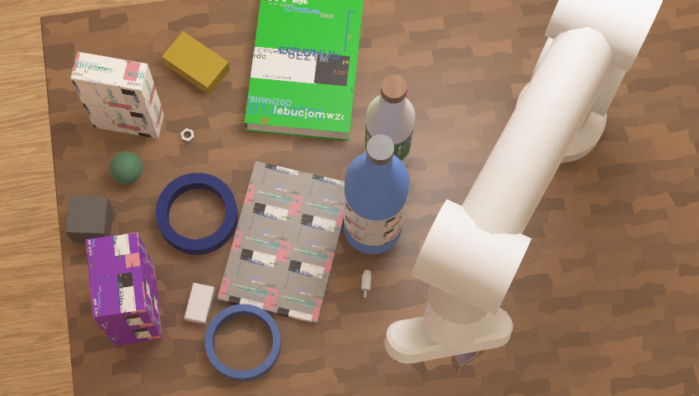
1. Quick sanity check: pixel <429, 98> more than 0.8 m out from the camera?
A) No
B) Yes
B)
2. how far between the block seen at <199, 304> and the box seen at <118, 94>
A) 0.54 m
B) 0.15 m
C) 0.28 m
C)
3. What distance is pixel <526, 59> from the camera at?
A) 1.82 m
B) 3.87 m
A)
